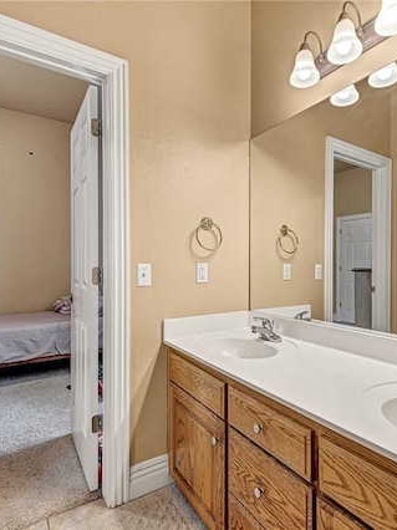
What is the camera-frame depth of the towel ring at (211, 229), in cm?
193.4
